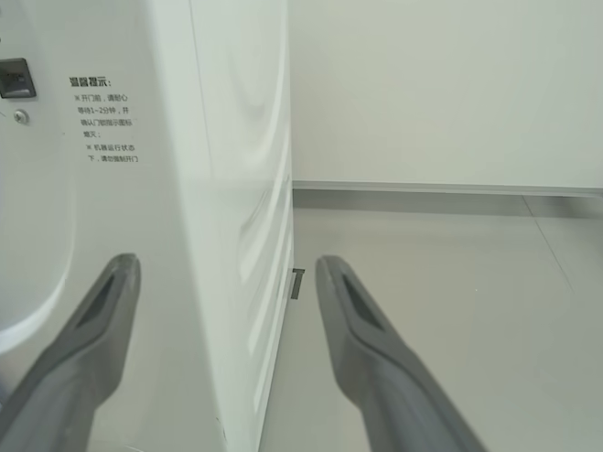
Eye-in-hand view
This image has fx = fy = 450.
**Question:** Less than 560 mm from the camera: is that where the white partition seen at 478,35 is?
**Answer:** no

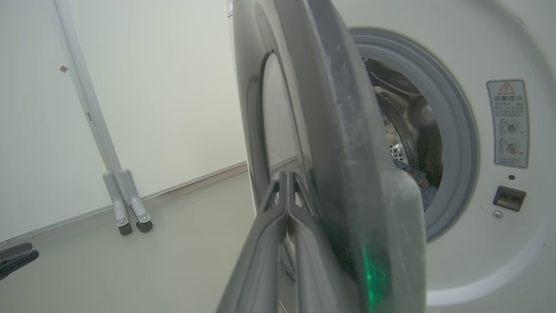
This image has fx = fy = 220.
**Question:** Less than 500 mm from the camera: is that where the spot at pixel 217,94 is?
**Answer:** no

